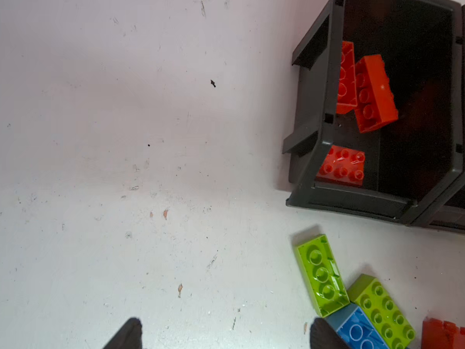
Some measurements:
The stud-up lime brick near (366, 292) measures 29 mm across.
